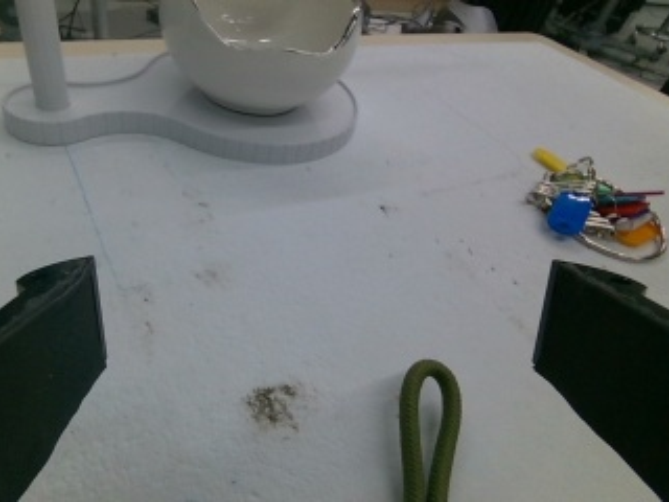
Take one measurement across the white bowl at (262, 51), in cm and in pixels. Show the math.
Actual size ~ 11.4 cm
Edges: (174, 57), (350, 57)
Size in the image = 350 - 174 = 176 px
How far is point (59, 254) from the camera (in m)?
0.222
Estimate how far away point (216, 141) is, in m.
0.299
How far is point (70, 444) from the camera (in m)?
0.160
